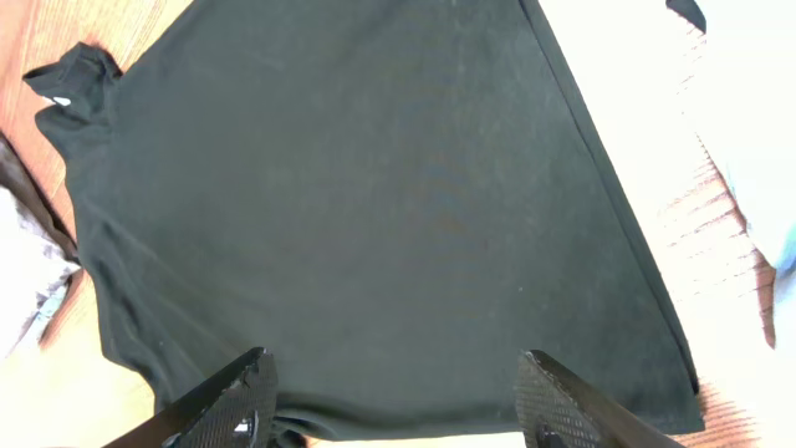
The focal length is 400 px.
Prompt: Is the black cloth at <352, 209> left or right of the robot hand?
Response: left

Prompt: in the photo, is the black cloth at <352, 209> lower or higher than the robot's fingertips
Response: higher

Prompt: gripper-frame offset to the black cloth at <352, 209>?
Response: 3.6 centimeters left, 5.5 centimeters down and 23.0 centimeters forward

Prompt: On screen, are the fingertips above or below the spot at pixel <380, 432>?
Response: above

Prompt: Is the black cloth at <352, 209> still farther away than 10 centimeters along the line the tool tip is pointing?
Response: yes

